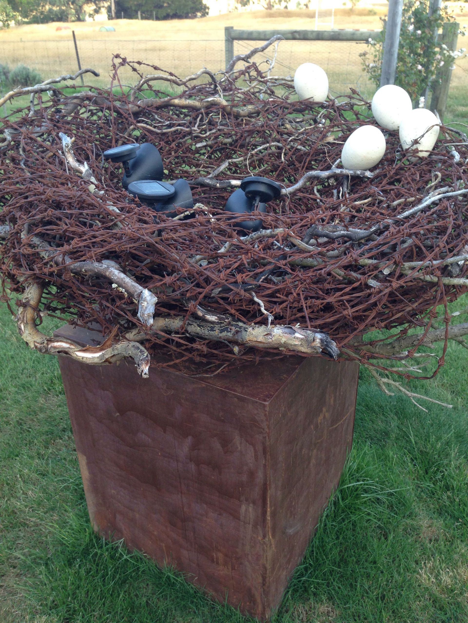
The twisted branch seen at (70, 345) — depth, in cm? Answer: That's 197.4 centimeters.
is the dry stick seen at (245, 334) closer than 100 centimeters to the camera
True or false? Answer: false
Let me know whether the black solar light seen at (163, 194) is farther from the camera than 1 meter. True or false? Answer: true
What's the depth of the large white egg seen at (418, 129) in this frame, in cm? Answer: Estimated at 240.9 centimeters.
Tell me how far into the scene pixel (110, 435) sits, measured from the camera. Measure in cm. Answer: That's 245.2 centimeters.
